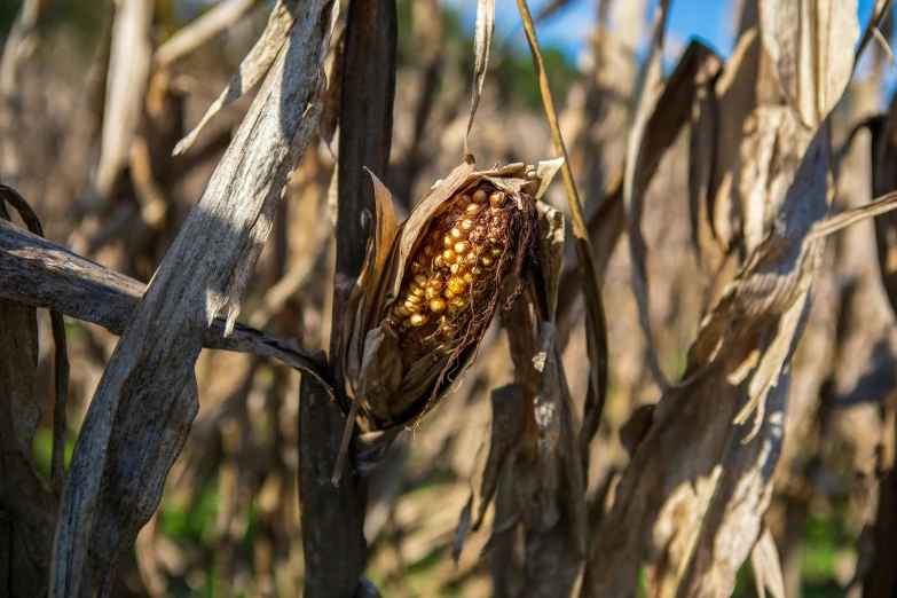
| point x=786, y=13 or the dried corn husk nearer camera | The dried corn husk |
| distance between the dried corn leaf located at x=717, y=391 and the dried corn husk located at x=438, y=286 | 27.8 centimeters |
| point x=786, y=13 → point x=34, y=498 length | 55.9 centimeters |
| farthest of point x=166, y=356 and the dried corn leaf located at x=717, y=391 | The dried corn leaf located at x=717, y=391 |
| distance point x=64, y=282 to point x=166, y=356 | 6.6 centimeters |
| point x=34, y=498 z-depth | 61.3 centimeters |
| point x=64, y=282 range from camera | 55.1 centimeters |
